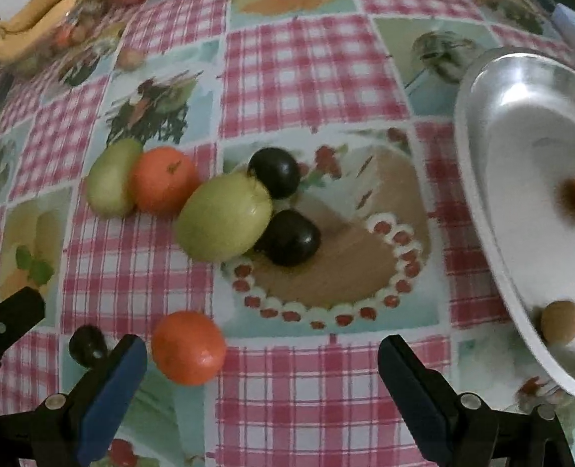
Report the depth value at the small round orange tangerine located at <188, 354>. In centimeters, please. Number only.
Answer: 12.2
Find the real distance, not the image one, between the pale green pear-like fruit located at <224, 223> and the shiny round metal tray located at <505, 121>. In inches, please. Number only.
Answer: 7.8
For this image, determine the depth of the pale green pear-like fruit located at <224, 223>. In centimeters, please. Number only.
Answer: 13.4
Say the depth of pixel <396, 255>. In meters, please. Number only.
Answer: 0.152
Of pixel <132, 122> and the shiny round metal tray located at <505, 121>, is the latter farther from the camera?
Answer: no
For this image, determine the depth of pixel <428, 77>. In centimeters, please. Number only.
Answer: 18.3
